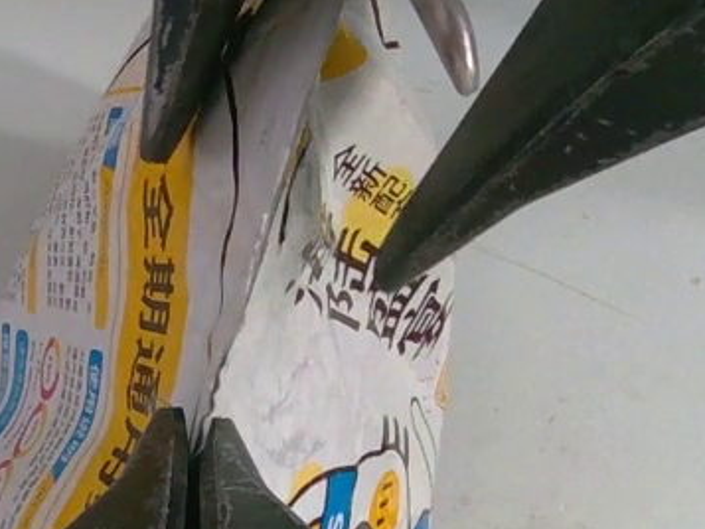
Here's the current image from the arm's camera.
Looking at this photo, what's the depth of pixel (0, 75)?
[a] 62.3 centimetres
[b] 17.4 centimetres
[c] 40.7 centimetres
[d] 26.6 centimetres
c
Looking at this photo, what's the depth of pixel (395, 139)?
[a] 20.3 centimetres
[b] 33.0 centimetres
a
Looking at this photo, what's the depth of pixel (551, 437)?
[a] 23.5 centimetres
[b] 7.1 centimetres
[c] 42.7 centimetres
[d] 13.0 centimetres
c
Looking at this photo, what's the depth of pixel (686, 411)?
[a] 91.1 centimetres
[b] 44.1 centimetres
b
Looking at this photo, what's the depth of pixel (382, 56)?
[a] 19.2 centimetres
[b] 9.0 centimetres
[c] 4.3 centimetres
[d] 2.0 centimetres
a
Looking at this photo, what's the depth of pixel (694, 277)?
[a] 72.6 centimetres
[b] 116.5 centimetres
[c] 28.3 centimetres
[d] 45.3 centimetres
d
